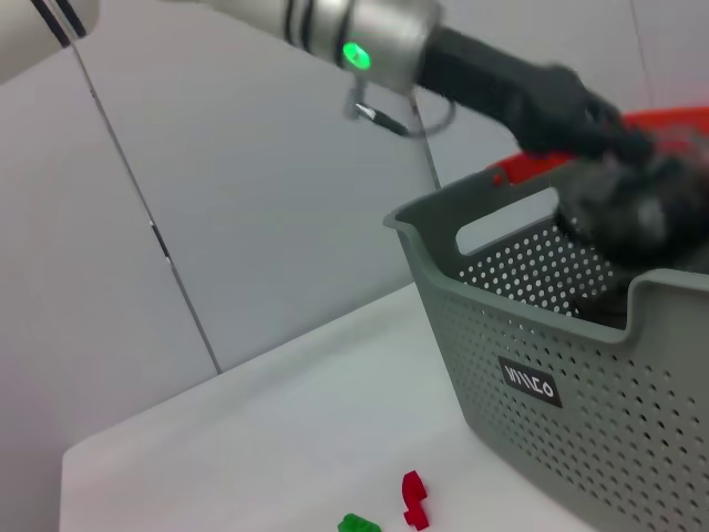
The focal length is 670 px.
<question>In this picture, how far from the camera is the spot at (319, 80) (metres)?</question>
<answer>0.885</answer>
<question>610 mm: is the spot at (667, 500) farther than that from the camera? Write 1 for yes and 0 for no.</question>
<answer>0</answer>
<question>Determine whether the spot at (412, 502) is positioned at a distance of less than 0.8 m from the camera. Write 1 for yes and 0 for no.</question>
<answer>1</answer>
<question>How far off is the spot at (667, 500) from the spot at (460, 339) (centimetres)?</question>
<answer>17.6</answer>
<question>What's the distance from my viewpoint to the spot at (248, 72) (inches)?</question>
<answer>33.5</answer>
